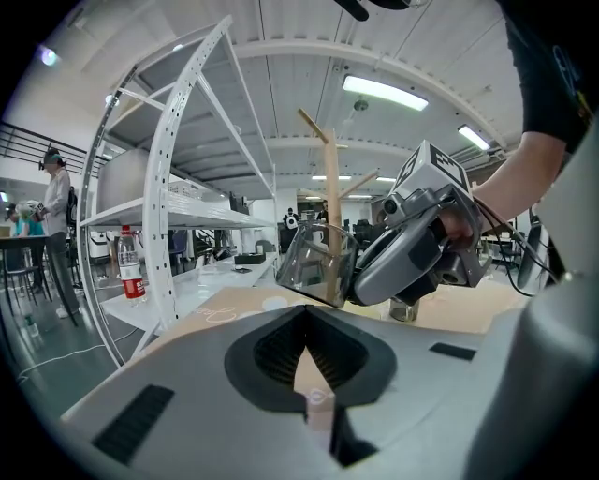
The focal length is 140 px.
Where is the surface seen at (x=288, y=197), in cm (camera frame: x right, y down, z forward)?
(-47.5, -142.9, 501.0)

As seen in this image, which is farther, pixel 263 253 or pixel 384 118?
pixel 384 118

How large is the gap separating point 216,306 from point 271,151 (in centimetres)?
353.7

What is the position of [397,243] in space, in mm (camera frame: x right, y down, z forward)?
(75, 5, 99)

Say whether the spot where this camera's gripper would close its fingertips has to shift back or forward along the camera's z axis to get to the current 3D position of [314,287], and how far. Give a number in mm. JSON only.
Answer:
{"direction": "back", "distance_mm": 23}

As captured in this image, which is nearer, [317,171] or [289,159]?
[289,159]

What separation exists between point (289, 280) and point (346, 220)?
4989mm

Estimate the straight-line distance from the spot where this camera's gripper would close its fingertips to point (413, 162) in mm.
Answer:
187

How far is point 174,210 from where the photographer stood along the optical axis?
26.0 cm

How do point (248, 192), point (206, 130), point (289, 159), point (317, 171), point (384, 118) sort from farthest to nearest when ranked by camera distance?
point (317, 171), point (289, 159), point (384, 118), point (248, 192), point (206, 130)

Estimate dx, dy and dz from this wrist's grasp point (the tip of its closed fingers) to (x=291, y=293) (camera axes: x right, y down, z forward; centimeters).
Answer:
(-3.5, 9.7, 24.6)

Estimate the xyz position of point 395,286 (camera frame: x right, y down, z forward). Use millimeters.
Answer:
(68, 36, 89)

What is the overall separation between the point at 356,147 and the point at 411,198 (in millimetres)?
3353

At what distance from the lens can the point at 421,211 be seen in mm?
110

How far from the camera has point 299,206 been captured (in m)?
4.982

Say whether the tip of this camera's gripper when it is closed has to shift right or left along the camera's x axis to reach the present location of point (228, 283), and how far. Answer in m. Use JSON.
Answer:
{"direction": "left", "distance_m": 0.420}

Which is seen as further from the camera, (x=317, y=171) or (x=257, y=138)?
(x=317, y=171)

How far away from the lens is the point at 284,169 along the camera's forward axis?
13.391 feet

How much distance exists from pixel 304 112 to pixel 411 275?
23.2 cm

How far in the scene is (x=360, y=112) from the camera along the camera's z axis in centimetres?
182.9

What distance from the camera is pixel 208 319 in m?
0.229

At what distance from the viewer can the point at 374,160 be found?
3.435 meters

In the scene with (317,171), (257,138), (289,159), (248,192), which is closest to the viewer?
(257,138)

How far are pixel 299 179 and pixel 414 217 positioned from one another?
15.439ft

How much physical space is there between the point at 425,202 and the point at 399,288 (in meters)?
0.083

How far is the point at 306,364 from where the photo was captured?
14.1 centimetres

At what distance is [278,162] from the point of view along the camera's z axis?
3644 millimetres
